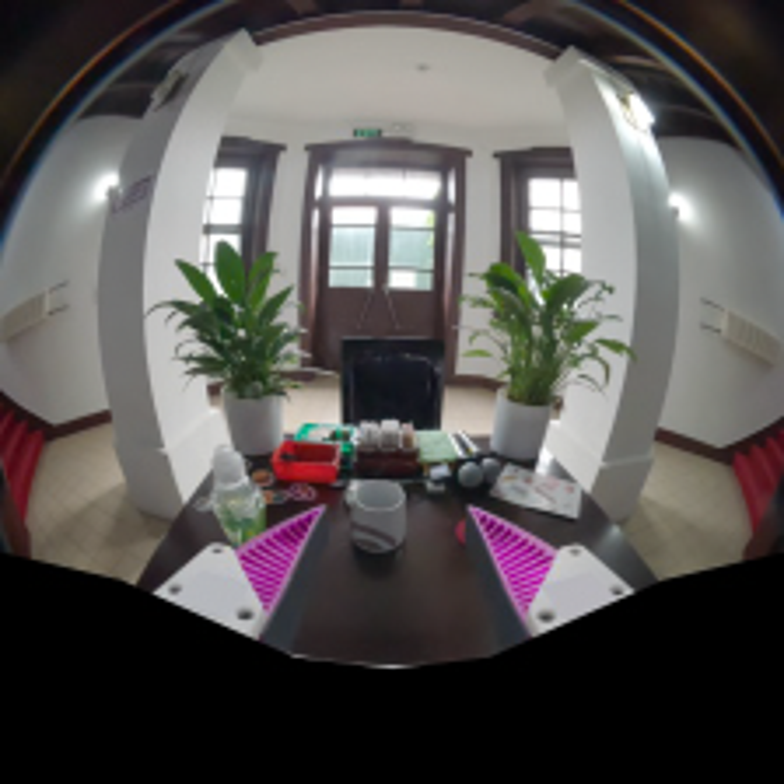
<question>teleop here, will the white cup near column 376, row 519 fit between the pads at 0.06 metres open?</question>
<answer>no</answer>
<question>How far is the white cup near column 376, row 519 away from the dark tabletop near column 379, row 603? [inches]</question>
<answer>5.2 inches</answer>
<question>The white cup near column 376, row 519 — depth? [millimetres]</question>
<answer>435 millimetres</answer>
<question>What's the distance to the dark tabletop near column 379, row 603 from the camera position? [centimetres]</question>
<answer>35.4 centimetres</answer>
